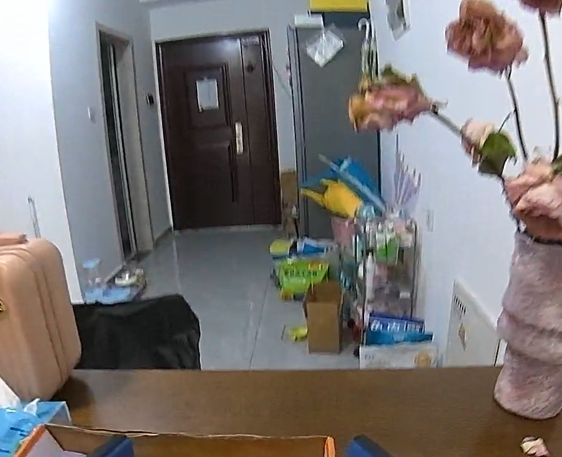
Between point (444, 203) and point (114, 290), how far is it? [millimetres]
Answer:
About 2320 mm.
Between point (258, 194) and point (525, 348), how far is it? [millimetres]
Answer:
About 4406 mm.
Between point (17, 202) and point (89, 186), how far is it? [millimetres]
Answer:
About 551 mm.
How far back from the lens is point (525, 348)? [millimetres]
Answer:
509 mm or so.
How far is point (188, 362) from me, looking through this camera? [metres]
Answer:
I'd say 1.241 m.
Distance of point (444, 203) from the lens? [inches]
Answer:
That's 65.7 in.
